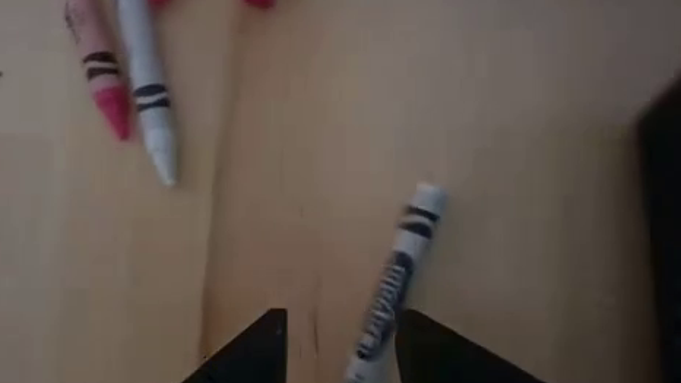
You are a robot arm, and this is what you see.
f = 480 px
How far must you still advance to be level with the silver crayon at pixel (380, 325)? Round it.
1 cm.
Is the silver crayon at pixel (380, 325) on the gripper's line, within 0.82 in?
yes
